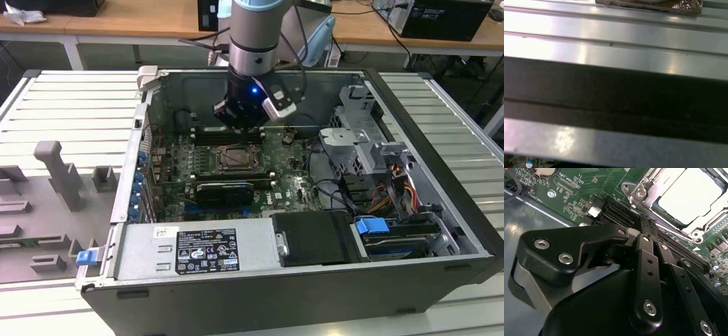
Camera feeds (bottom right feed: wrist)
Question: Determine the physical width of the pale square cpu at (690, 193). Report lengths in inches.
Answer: About 1.7 inches.

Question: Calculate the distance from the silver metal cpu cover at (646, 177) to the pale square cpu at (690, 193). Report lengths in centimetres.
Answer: That's roughly 3.9 centimetres.

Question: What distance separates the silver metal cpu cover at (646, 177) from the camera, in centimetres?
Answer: Estimated at 13.5 centimetres.

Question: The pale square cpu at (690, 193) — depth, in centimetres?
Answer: About 13.9 centimetres from the camera.

